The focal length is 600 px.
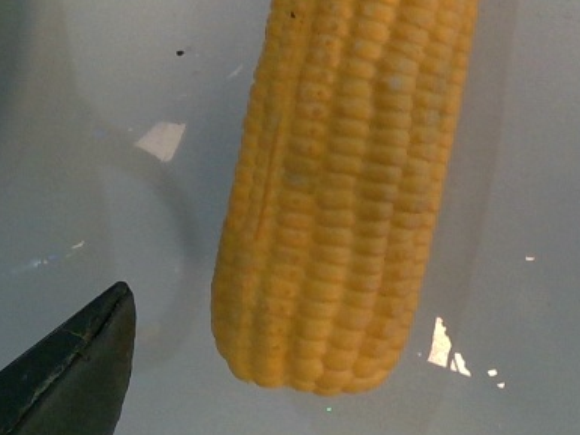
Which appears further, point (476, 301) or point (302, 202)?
point (476, 301)

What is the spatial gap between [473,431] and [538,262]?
0.052 meters

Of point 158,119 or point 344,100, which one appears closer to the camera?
point 344,100

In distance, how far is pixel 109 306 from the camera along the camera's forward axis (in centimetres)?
9.5

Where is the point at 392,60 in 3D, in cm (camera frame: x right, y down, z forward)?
(2.1, -3.2, 11.8)

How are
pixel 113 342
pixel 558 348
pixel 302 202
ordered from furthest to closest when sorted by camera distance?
pixel 558 348
pixel 302 202
pixel 113 342

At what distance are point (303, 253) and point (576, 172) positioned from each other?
8.2 centimetres

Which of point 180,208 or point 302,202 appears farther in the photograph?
point 180,208

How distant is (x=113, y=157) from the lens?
0.637ft

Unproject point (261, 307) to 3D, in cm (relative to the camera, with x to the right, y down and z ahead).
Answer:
(-0.6, 1.9, 13.2)

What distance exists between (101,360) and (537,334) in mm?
121

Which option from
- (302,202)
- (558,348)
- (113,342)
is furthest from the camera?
(558,348)

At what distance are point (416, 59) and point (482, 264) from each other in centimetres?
7.1

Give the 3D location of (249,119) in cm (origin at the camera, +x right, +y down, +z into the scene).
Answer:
(-0.9, -2.2, 13.6)

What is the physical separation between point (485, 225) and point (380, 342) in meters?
0.053

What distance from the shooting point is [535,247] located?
16.1cm

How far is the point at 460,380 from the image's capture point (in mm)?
171

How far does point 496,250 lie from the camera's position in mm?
164

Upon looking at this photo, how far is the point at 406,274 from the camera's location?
0.131 meters

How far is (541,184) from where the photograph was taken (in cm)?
15.9

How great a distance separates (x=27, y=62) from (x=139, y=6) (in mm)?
42

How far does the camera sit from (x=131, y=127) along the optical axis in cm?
19.1

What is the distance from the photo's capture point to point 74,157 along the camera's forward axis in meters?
0.197
